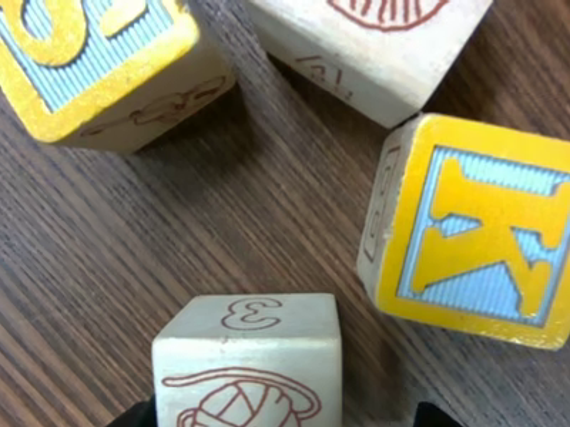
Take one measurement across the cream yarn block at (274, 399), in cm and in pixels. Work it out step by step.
Real span ≈ 3.1 cm
Edges: (154, 399), (341, 399)
Span in the image = 341 − 154 = 187 px
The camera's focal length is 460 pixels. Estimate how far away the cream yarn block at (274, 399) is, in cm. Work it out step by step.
Distance = focal length × real span ÷ span in the image = 460 × 3.1 ÷ 187 = 7.6 cm
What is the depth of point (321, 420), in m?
0.076
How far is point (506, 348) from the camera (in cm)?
9.9
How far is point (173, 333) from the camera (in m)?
0.080
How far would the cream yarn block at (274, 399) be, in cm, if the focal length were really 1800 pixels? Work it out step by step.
Distance = focal length × real span ÷ span in the image = 1800 × 3.1 ÷ 187 = 29.8 cm
